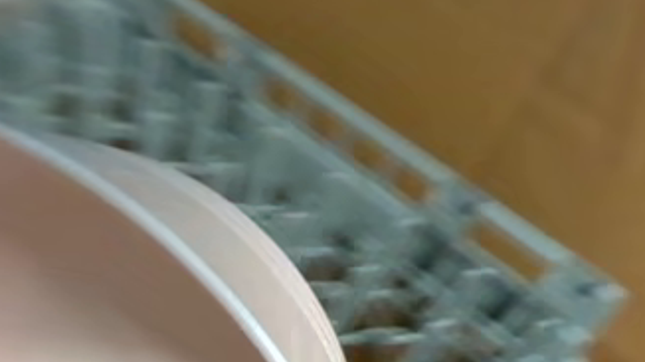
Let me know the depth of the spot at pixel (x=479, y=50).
47.0 centimeters
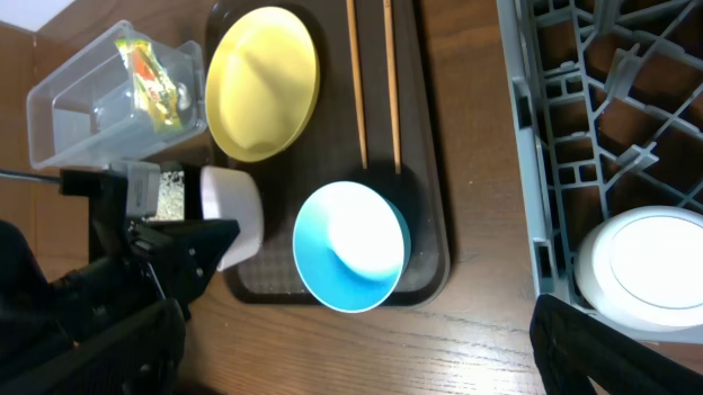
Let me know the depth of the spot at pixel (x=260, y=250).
45.3 centimeters
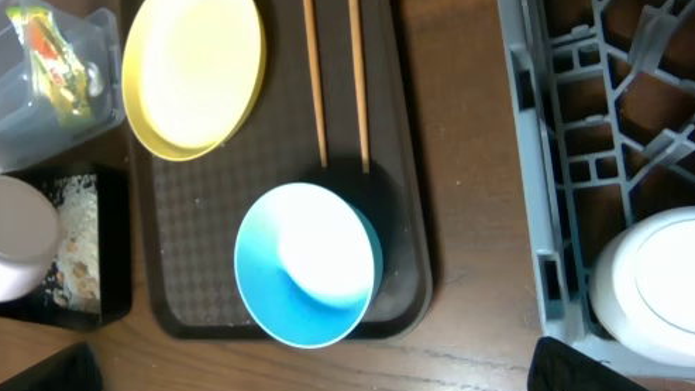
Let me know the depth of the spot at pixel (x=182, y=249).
44.7 centimeters
